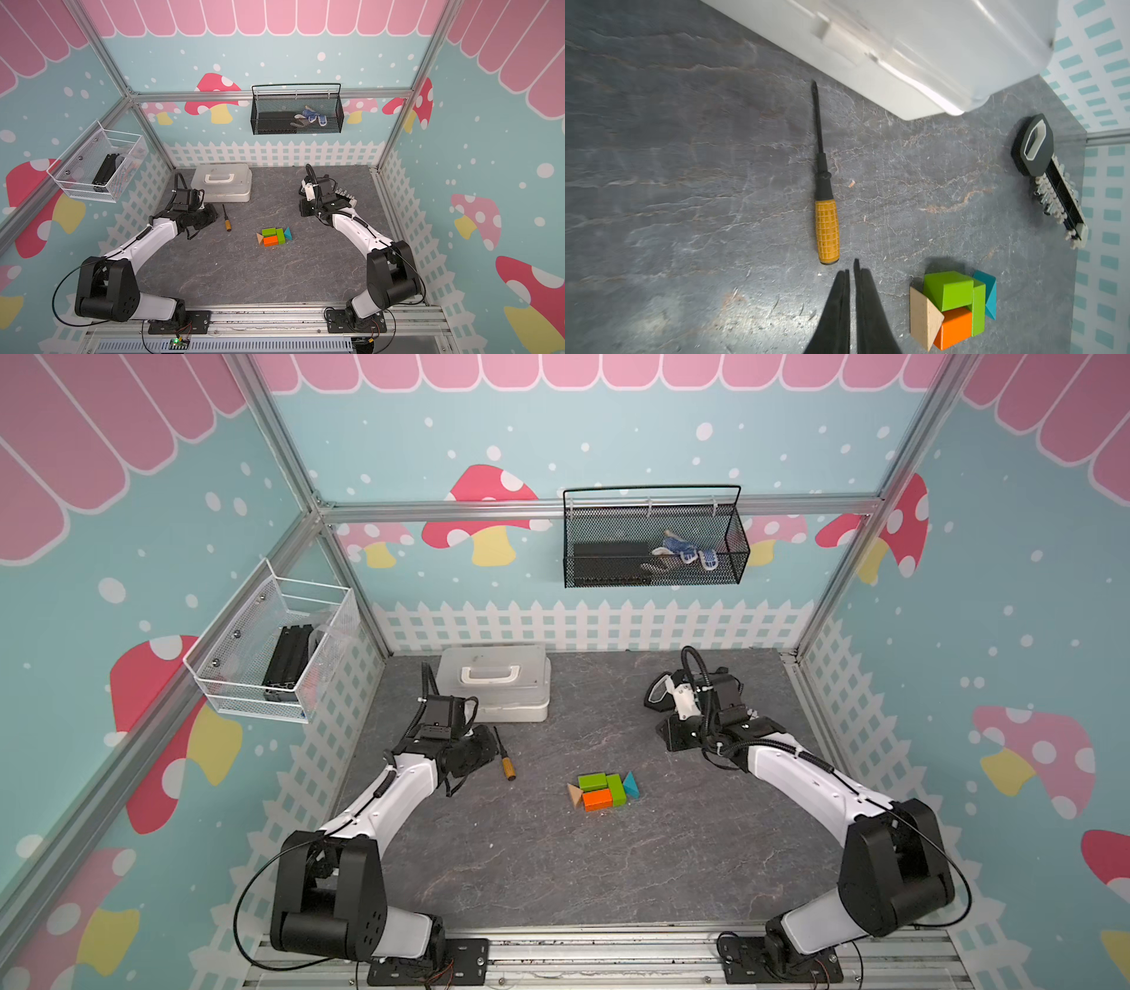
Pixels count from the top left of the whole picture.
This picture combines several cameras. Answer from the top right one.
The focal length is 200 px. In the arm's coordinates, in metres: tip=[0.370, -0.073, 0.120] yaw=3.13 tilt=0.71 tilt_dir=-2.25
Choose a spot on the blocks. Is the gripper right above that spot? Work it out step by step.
Blocks: pixel (953, 307)
Spot straight below the gripper: (799, 237)
Offset right in the picture ≈ 0.186 m
Offset up in the picture ≈ -0.094 m
Picture right, in the arm's axes = (cos(yaw), sin(yaw)) = (cos(3.13), sin(3.13)) = (-1.000, 0.012)
Picture up, in the arm's axes = (-sin(yaw), cos(yaw)) = (-0.012, -1.000)
Move = offset right × picture right + offset up × picture up = 0.186 × (-1.000, 0.012) + (-0.094) × (-0.012, -1.000) = (-0.185, 0.096) m
New position = tip + move = (0.370, -0.073) + (-0.185, 0.096) = (0.185, 0.023) m
Distance to move = √((-0.185)² + 0.096²) = 0.208 m
Lined up (within 0.02 m)? 0.208 ≥ 0.02, so no
